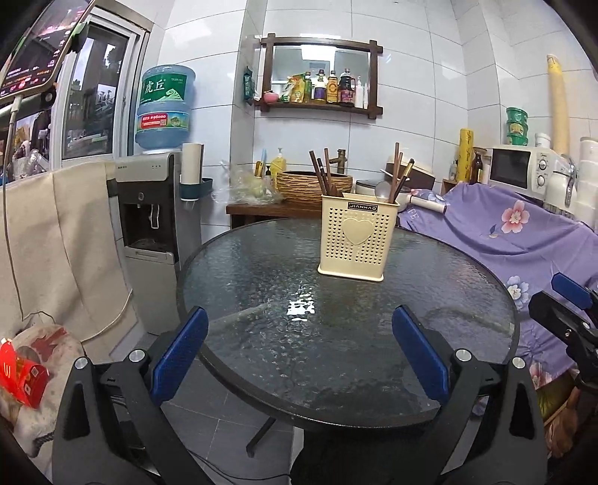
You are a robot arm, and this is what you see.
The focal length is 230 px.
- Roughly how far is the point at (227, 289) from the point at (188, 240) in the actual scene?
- Somewhere around 73.6 cm.
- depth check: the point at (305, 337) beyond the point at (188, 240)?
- no
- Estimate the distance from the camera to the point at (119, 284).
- Somewhere near 83.6 cm.
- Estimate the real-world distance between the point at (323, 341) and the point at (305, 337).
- The distance is about 2.5 cm.
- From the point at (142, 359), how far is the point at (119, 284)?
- 112.5 cm or so.
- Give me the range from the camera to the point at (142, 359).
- Around 6.3 cm.
